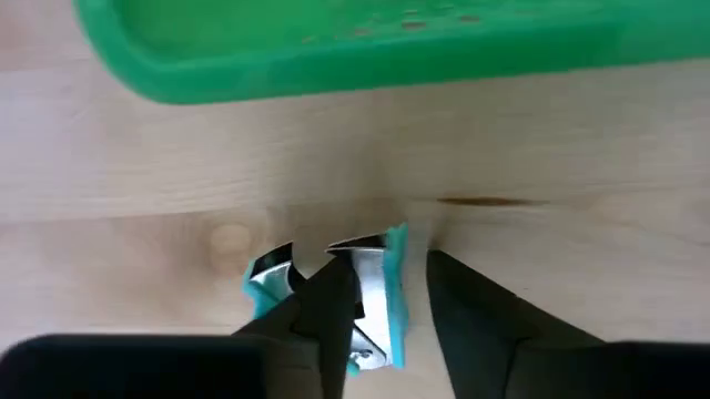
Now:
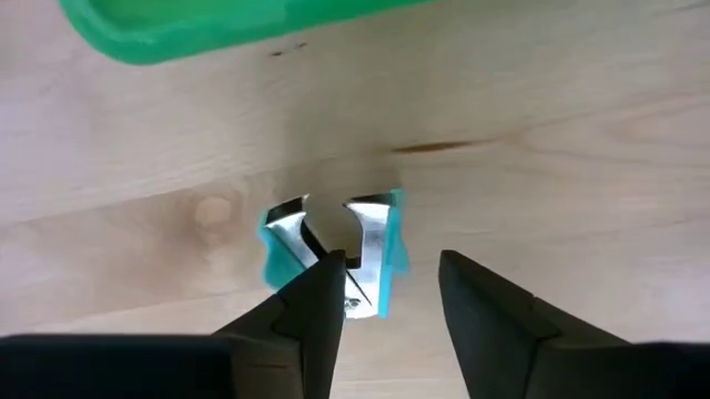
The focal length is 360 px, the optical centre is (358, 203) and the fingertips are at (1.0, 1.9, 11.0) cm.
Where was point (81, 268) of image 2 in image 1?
[83, 277]
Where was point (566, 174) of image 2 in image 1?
[639, 249]
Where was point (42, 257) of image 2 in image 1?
[42, 261]
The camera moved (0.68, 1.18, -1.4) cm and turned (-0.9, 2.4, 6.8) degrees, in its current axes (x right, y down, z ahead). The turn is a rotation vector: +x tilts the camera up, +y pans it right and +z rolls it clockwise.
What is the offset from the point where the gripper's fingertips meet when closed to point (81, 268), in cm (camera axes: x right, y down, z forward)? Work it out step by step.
Match in image 1: (83, 277)
Lens distortion: small
Without the rotation = (83, 277) rotated by (0.9, -2.4, -6.8) degrees = (70, 307)
Shift in y = 307 − 268 = 39 px
Pixels from centre = 307 − 203 = 104 px
Depth = (focal length × move down − pixels from centre × move ahead) / shift = (360 × 1.18 − 104 × (-1.4)) / 39 = (424.8 − (-145.6)) / 39 = 570.4 / 39 = 14.6 cm
Right of the camera ≈ -11.4 cm
Down from the camera ≈ 2.7 cm
Offset = (right, down, depth) − fingertips = (-11.4, 2.7, 14.6) − (1.0, 1.9, 11.0) = (-12.4, 0.8, 3.6) cm
Between the fingers? no
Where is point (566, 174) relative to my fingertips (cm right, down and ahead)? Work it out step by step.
Match in image 1: (639, 249)
Lens distortion: small
Without the rotation = (639, 249) rotated by (0.9, -2.4, -6.8) degrees = (618, 210)
Shift in x = 618 − 566 = 52 px
Pixels from centre = 618 − 358 = 260 px
Depth = (focal length × move right − pixels from centre × move ahead) / shift = (360 × 0.68 − 260 × (-1.4)) / 52 = (244.8 − (-364)) / 52 = 608.8 / 52 = 11.7 cm
Right of the camera = (x − centre x) × depth / focal length = (566 − 358) × 11.7 / 360 = 6.8 cm
Down from the camera = (y − centre y) × depth / focal length = (174 − 203) × 11.7 / 360 = -0.9 cm
Offset = (right, down, depth) − fingertips = (6.8, -0.9, 11.7) − (1.0, 1.9, 11.0) = (5.8, -2.8, 0.7) cm
Between the fingers? no
